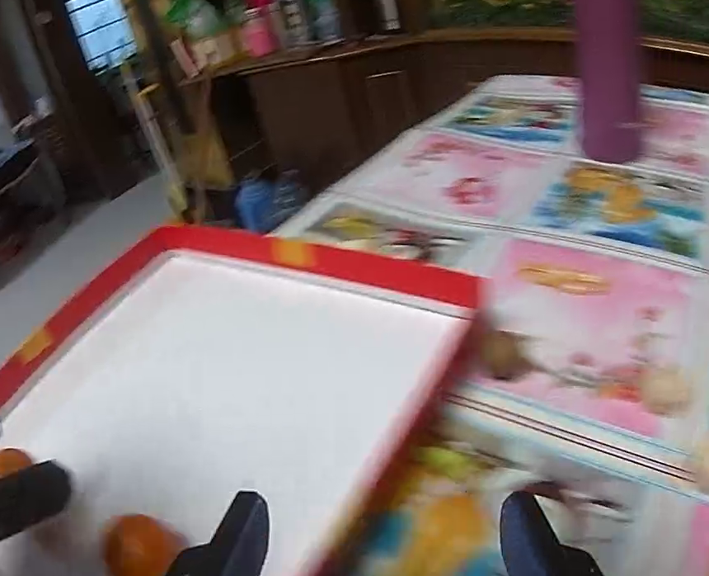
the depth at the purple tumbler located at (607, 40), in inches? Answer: 13.3 in.
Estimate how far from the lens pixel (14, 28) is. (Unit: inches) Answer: 130.4 in.
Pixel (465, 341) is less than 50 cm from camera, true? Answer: Yes.
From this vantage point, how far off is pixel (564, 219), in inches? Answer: 13.1 in.
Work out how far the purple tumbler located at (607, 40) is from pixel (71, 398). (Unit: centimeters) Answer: 46.3 cm.
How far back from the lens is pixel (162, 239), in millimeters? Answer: 375 mm.
